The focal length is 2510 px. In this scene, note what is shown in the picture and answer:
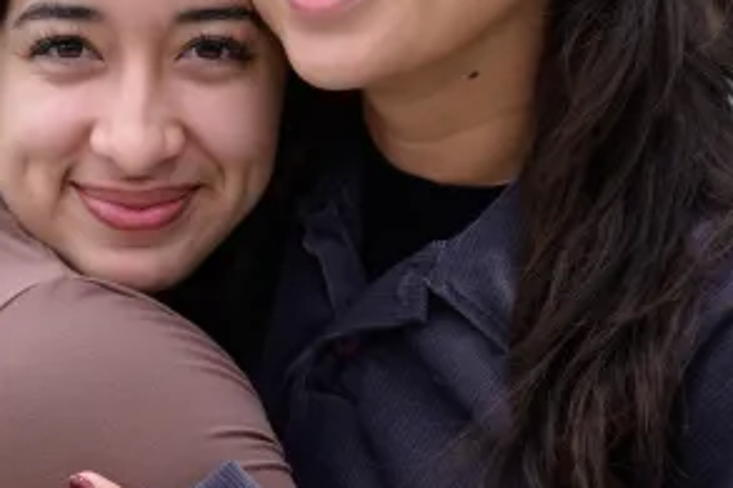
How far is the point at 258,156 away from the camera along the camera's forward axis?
190 cm

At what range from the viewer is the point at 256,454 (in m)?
1.66

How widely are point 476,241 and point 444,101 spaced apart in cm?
14

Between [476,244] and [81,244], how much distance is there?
0.31 meters

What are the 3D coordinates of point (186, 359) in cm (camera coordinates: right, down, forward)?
(-12, 8, 168)

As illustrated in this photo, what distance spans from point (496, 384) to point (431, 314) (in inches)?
3.1

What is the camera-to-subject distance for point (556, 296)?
168cm

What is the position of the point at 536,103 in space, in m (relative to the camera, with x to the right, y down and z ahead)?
(0.12, -0.10, 1.83)

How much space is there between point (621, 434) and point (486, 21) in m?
0.34

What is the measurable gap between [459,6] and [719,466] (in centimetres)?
38

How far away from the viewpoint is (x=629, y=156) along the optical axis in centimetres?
172

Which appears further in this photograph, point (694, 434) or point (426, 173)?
point (426, 173)

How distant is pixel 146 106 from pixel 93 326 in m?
0.23

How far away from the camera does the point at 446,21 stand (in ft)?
5.80

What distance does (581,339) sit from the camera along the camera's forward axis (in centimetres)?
167

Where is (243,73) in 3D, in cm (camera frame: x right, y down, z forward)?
(-9, -13, 189)

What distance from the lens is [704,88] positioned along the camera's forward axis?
1779 millimetres

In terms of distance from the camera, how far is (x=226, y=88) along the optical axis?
73.8 inches

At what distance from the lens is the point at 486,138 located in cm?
187
